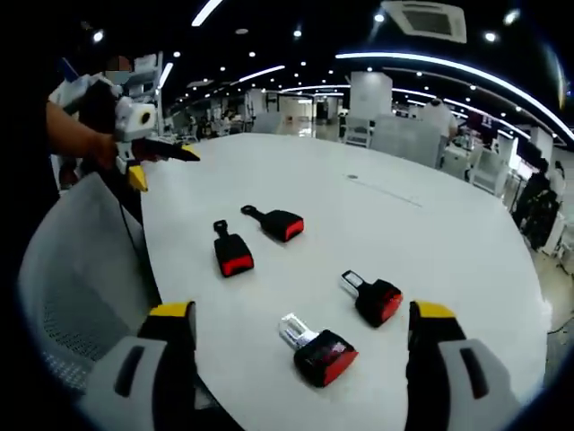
From the camera's point of view, which is nearer: pixel (x=251, y=151) or pixel (x=265, y=372)?
pixel (x=265, y=372)
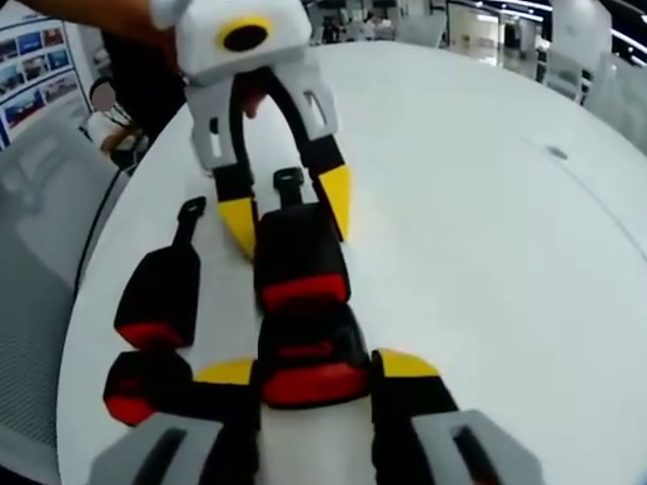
From the camera's point of view, which is nearer: pixel (x=195, y=326) or pixel (x=270, y=186)?
pixel (x=195, y=326)
